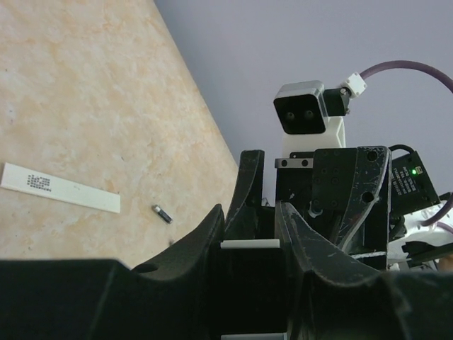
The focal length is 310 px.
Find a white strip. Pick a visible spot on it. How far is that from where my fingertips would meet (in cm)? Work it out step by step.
Where the fingertips would meet: at (254, 209), depth ≈ 14.9 cm
White strip: at (23, 180), depth ≈ 33.5 cm
Ahead = object depth - fingertip depth = 33.5 - 14.9 = 18.6 cm
Right of the fingertips ≈ -25.6 cm
Down from the fingertips ≈ -0.8 cm
Straight-line distance = sqrt(ahead^2 + right^2 + down^2) = sqrt(18.6^2 + (-25.6)^2 + (-0.8)^2) = 31.7 cm
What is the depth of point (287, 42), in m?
0.770
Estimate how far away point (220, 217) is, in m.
0.125
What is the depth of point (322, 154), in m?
0.255
